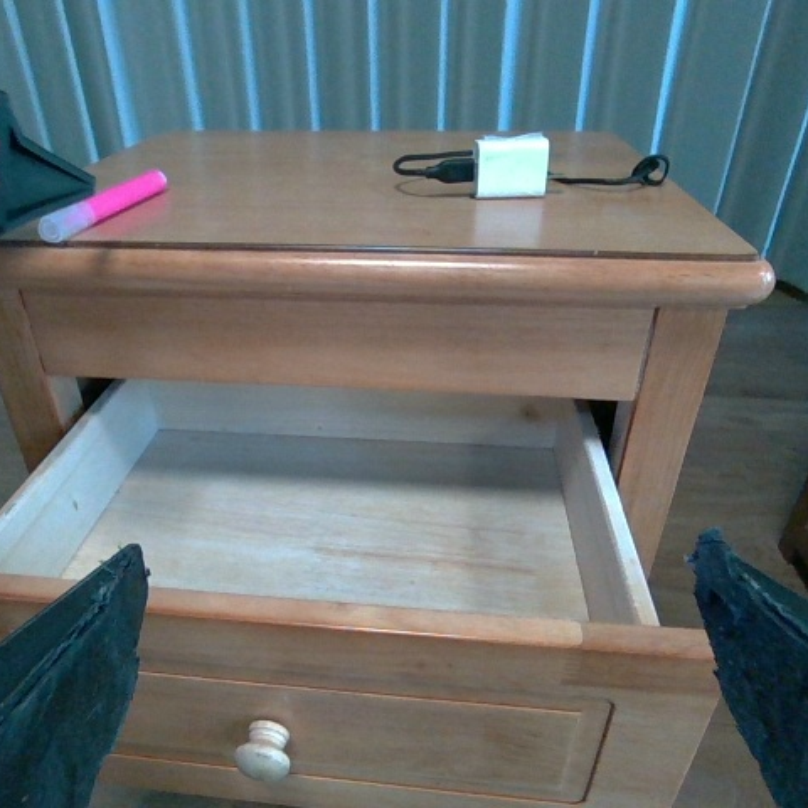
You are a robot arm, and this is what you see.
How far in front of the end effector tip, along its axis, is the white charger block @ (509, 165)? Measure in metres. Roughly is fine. About 0.40 metres
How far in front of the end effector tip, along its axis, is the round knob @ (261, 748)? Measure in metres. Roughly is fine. About 0.10 metres
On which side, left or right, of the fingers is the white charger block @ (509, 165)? Right
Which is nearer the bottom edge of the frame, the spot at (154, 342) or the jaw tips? The jaw tips
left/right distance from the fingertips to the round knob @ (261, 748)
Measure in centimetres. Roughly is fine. Left 5 centimetres
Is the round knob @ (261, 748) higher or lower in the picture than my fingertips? Lower
